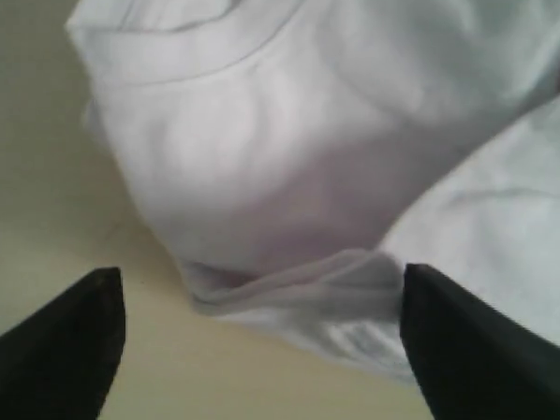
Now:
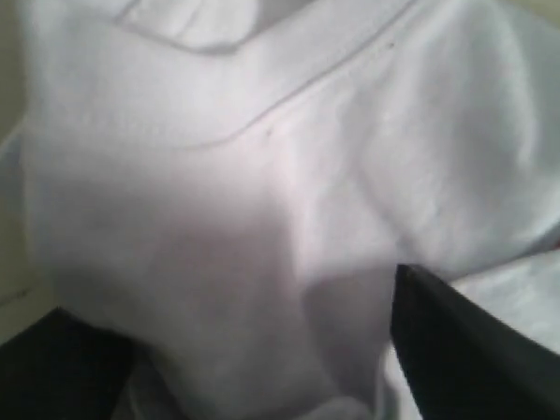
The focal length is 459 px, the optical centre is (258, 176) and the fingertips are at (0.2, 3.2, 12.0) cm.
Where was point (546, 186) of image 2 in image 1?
[504, 48]
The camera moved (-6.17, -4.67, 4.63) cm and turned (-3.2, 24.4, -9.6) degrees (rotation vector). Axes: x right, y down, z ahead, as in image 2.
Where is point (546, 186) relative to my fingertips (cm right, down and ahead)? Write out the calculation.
Same point in image 1: (504, 48)
Lens distortion: small
With the camera's turn undone = (504, 48) rotated by (3.2, -24.4, 9.6) degrees = (308, 61)
Shift in x = 308 − 546 = -238 px
Pixels from centre = 308 − 258 = 50 px
Depth = (focal length × move right − pixels from centre × move ahead) / shift = (459 × (-6.17) − 50 × 4.63) / (-238) = (-2832.03 − 231.5) / (-238) = -3063.53 / (-238) = 12.9 cm
Right of the camera = (x − centre x) × depth / focal length = (546 − 258) × 12.9 / 459 = 8.1 cm
Down from the camera = (y − centre y) × depth / focal length = (186 − 176) × 12.9 / 459 = 0.3 cm
Offset = (right, down, depth) − fingertips = (8.1, 0.3, 12.9) − (0.2, 3.2, 12.0) = (7.9, -2.9, 0.9) cm
Between the fingers? no
